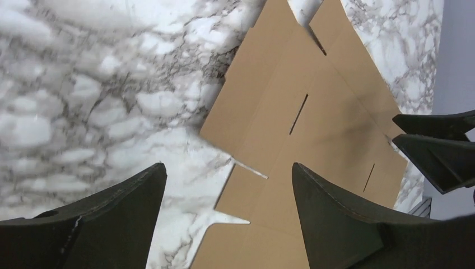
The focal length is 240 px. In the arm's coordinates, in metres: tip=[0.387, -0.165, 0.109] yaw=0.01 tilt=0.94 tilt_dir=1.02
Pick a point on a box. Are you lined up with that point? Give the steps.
Box: at (304, 110)
Going straight down, the gripper lands at: (171, 148)
Gap right in the picture: about 0.182 m
Gap up in the picture: about 0.034 m
Picture right, in the arm's axes = (cos(yaw), sin(yaw)) = (cos(0.01), sin(0.01)) = (1.000, 0.010)
Picture up, in the arm's axes = (-sin(yaw), cos(yaw)) = (-0.010, 1.000)
Move = gap right * picture right + gap up * picture up = 0.182 * (1.000, 0.010) + 0.034 * (-0.010, 1.000) = (0.182, 0.036) m
New position = tip + move = (0.387, -0.165) + (0.182, 0.036) = (0.569, -0.129) m
Length of the move = sqrt(0.182^2 + 0.036^2) = 0.186 m
Lined up (within 0.02 m)? 0.186 >= 0.02, so no
